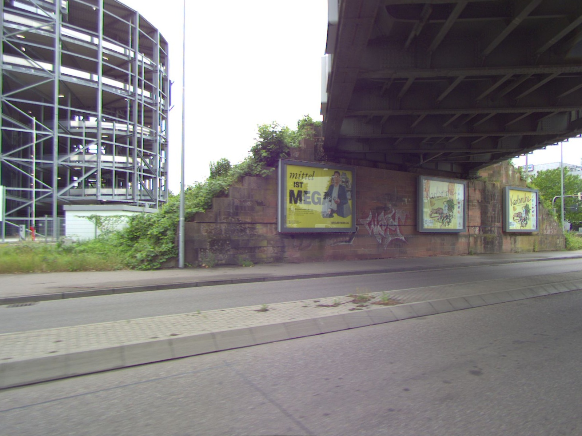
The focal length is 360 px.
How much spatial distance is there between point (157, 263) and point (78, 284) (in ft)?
10.0

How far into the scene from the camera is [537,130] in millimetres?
13751

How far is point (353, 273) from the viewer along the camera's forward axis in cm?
1233

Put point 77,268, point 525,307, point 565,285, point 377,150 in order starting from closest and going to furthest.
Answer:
point 525,307
point 565,285
point 77,268
point 377,150

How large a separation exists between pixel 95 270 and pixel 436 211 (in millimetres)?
16430

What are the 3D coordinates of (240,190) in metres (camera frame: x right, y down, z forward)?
(-1.93, -0.99, 13.55)

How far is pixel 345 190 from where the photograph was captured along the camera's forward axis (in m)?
16.0

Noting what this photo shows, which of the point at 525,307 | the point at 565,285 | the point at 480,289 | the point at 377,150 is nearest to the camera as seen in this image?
the point at 525,307

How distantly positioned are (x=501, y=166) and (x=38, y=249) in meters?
25.5

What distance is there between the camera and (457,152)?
2000 centimetres

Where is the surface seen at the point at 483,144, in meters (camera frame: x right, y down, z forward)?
(9.00, -3.33, 17.03)

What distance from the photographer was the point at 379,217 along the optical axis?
57.5ft

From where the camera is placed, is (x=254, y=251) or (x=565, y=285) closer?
(x=565, y=285)

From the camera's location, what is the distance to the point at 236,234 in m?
13.4

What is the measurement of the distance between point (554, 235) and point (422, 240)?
586 inches

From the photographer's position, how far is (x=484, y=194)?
2234 cm

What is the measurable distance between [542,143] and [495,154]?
12.2 ft

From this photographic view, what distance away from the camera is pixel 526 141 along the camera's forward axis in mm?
16503

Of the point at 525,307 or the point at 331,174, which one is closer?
the point at 525,307

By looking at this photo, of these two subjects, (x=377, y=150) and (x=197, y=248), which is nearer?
(x=197, y=248)

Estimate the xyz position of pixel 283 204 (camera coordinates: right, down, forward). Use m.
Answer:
(-0.30, -0.52, 14.13)

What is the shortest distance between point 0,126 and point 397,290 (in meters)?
44.0

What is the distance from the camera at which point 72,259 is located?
36.5 ft
